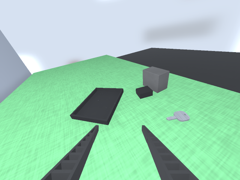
Ranking the spot at pixel (57, 96) and the key at (179, 116) by distance from the camera, which comes out farther?
1: the spot at pixel (57, 96)
2: the key at (179, 116)
Answer:
1
distance from camera to the block at (144, 91)?
1: 14 cm
2: 27 cm
Answer:
2
What distance separates the spot at pixel (97, 59) from the camera?
1: 85 cm
2: 148 cm
Answer:
1
